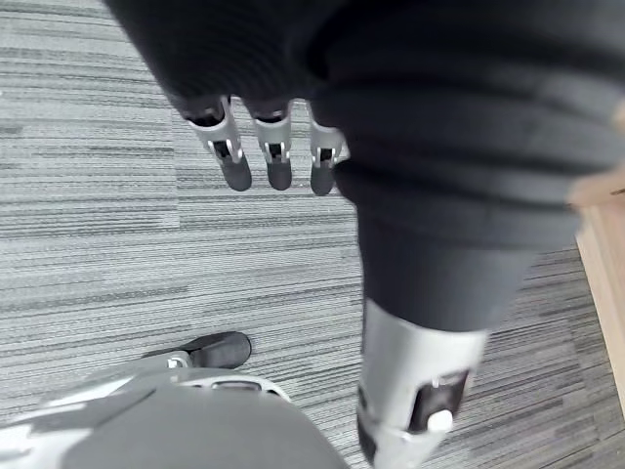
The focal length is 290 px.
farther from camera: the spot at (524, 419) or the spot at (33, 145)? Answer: The spot at (524, 419).
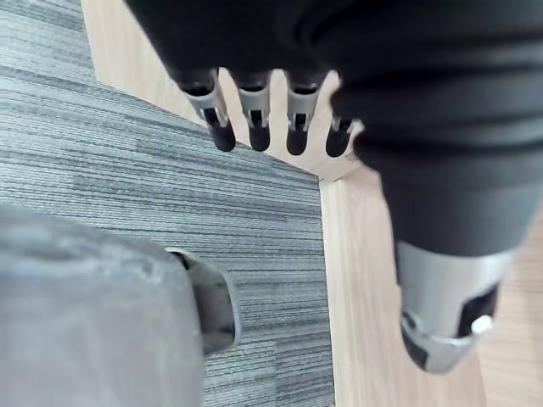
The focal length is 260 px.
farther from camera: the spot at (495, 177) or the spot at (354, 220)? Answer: The spot at (354, 220).
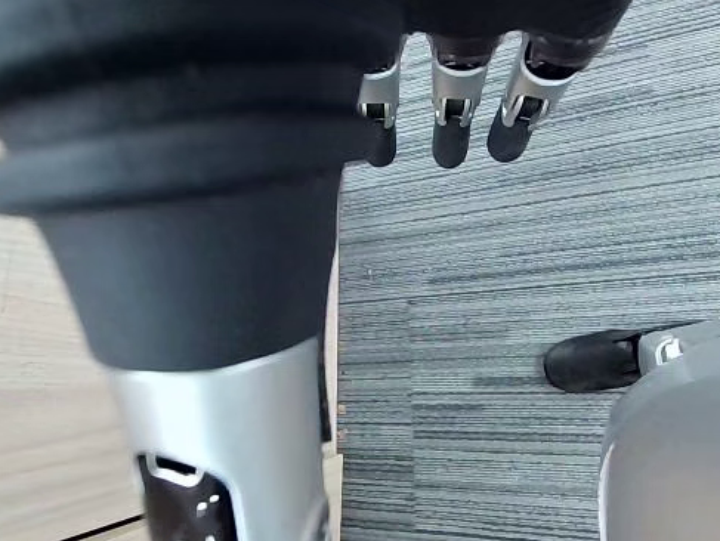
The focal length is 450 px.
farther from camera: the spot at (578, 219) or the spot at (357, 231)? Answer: The spot at (357, 231).
